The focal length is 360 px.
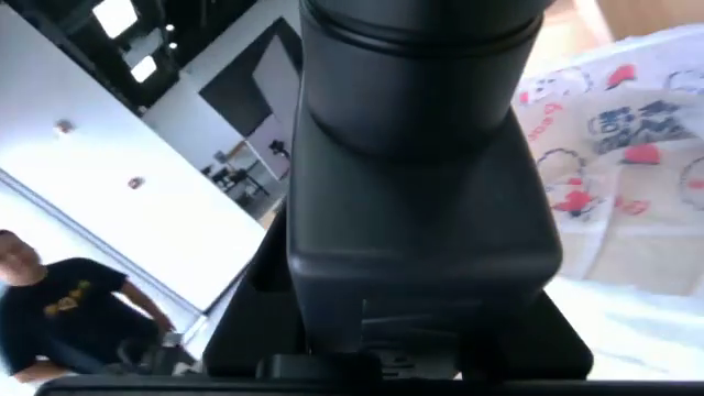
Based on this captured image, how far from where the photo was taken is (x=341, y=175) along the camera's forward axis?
0.06 metres

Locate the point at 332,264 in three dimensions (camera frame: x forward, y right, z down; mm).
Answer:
(56, -3, 10)

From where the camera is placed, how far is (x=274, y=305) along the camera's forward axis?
0.08 meters

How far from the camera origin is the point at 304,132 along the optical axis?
6.9cm

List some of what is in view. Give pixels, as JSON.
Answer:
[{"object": "bag", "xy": [627, 187]}, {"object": "bottle", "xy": [424, 187]}]

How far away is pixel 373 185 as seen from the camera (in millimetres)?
62

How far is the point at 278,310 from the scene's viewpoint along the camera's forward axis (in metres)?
0.08

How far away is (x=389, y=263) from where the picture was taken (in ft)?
0.18

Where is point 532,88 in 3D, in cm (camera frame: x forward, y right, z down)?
(37.4, 19.0, -11.4)

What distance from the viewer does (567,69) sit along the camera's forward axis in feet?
1.18

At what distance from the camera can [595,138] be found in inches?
15.32
